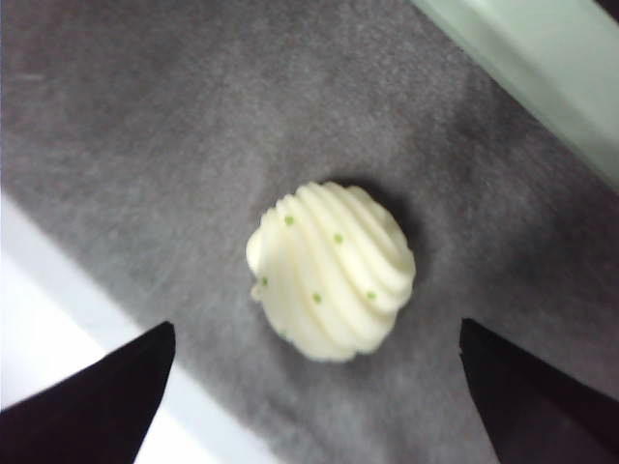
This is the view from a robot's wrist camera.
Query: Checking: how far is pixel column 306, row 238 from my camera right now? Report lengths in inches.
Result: 5.3
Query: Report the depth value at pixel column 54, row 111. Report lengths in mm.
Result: 168
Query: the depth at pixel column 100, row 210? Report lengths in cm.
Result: 17.0
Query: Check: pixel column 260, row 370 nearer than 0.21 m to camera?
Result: Yes
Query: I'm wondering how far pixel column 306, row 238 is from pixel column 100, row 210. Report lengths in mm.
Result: 89
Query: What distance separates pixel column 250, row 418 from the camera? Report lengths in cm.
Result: 17.0
